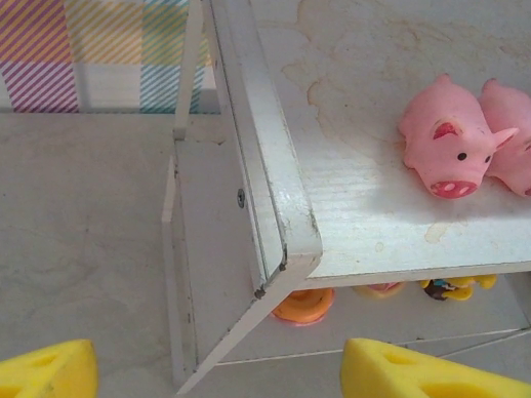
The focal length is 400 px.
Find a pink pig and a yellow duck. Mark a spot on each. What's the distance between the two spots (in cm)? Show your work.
Pink pig: pixel (452, 145), depth ≈ 14.7 cm
Yellow duck: pixel (457, 288), depth ≈ 32.3 cm
Difference in the image plane ≈ 14.0 cm
Depth difference = 32.3 − 14.7 = 17.6 cm
Distance = √(difference in the image plane² + depth difference²) = √(14.0² + 17.6²) = 22.5 cm
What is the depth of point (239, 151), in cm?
14.2
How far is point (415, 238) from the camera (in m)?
0.151
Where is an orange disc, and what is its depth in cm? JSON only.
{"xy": [307, 307], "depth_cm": 29.4}
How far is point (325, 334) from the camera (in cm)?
30.4
